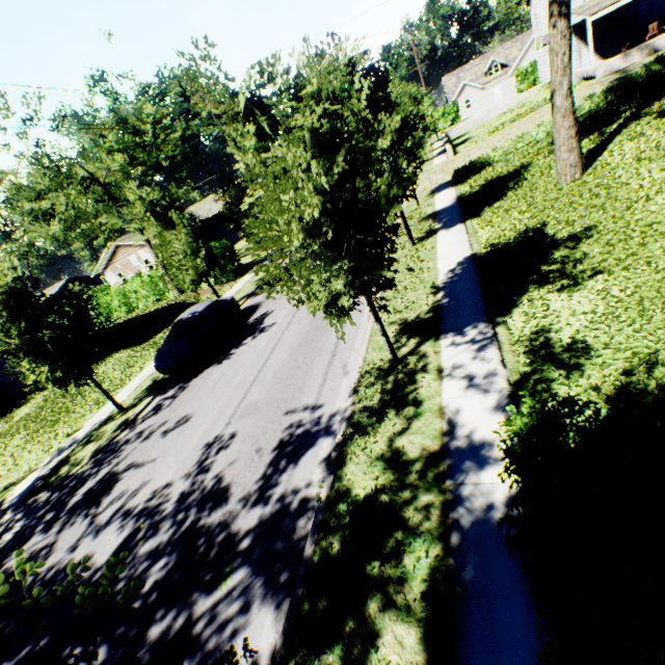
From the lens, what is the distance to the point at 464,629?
3.47 m

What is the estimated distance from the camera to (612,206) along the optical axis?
894cm

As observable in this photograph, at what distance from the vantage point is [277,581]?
4.86 meters

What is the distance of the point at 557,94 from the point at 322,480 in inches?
531

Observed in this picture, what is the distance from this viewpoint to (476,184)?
58.1 ft

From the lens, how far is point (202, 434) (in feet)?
29.8

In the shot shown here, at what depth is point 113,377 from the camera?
1753cm

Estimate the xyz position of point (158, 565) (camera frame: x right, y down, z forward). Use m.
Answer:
(-3.15, 4.22, 6.02)

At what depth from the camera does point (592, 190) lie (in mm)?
10164

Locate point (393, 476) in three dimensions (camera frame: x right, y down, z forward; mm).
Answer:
(976, 2311, 5340)

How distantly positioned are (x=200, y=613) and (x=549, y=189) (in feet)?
50.1

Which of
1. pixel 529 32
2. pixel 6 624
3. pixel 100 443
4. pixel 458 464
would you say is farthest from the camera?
pixel 529 32

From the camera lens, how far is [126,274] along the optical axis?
133ft

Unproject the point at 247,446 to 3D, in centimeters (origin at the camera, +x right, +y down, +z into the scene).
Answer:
(-199, 267, 781)

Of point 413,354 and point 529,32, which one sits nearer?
point 413,354

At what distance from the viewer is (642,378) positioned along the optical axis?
4758 mm

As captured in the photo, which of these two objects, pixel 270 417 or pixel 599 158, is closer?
pixel 270 417

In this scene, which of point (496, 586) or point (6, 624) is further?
point (6, 624)

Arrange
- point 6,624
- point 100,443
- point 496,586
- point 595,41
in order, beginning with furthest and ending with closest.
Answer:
point 595,41 > point 100,443 > point 6,624 > point 496,586

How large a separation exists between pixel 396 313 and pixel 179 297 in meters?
22.4

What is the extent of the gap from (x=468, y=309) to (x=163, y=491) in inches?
336

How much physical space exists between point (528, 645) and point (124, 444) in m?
11.4

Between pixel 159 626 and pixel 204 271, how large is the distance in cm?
1471
